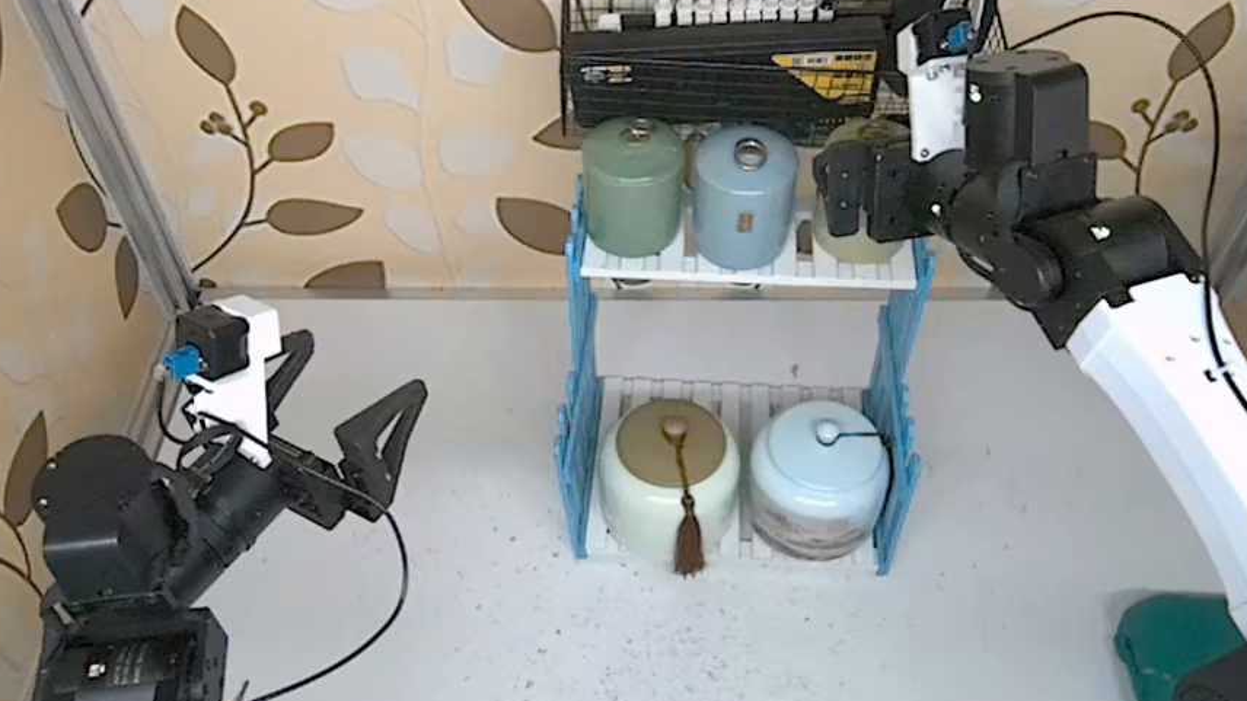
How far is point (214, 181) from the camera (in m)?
1.149
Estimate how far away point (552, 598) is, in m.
0.993
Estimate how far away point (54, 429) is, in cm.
101.6
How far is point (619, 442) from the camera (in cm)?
95.3
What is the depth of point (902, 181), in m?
0.721
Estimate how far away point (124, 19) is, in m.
1.008
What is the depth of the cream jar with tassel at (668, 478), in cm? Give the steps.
Endpoints: (668, 398), (668, 558)
Physical size: about 14.4 cm
Size in the image = 558 - 398 = 160 px
Focal length: about 1070 px
Distance from the camera = focal length * physical size / size in the image = 1070 * 14.4 / 160 = 96.3 cm
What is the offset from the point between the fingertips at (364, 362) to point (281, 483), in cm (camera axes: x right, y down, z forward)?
-3.2, 7.3, -6.9
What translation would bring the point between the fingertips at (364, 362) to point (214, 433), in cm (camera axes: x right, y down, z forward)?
-5.4, 4.3, -11.3
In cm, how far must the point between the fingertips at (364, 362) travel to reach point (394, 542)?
16.7
